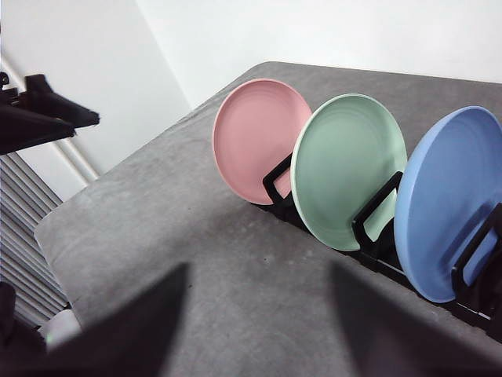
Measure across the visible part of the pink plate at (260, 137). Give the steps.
Real size ~ 19.4 cm
Edges: (244, 198), (271, 80)
Apparent size = sqrt((271 - 244)**2 + (198 - 80)**2) = 121 px
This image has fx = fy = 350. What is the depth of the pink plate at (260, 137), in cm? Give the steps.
Depth = focal length * real size / apparent size = 350 * 19.4 / 121 = 56.1 cm
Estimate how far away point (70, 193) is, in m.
1.52
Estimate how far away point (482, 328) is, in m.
0.37
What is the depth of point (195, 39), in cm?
132.1
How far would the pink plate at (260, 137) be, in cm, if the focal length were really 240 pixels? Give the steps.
Depth = focal length * real size / apparent size = 240 * 19.4 / 121 = 38.5 cm
